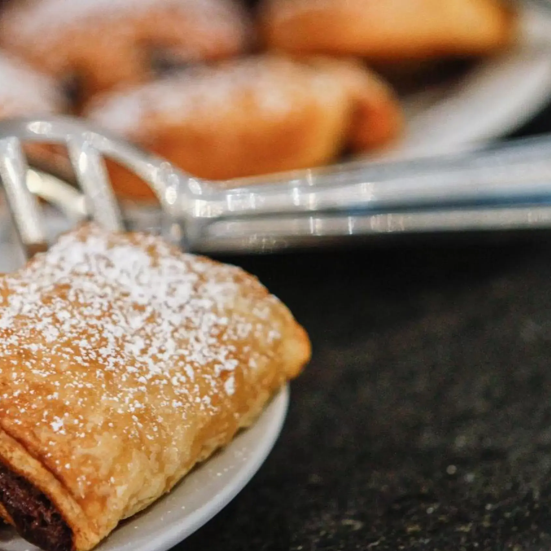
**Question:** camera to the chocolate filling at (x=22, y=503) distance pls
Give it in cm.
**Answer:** It's 26.0 centimetres away.

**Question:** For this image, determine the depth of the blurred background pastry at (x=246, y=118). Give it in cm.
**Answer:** It's 45.5 centimetres away.

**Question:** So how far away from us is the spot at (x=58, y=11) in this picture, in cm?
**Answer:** It's about 56.4 centimetres away.

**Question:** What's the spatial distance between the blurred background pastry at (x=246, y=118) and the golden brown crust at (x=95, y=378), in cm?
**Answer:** Straight line: 20.7 centimetres.

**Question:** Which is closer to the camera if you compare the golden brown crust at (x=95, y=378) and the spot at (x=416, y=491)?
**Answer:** That's the golden brown crust at (x=95, y=378).

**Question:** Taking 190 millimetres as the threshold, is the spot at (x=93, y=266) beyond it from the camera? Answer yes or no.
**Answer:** yes

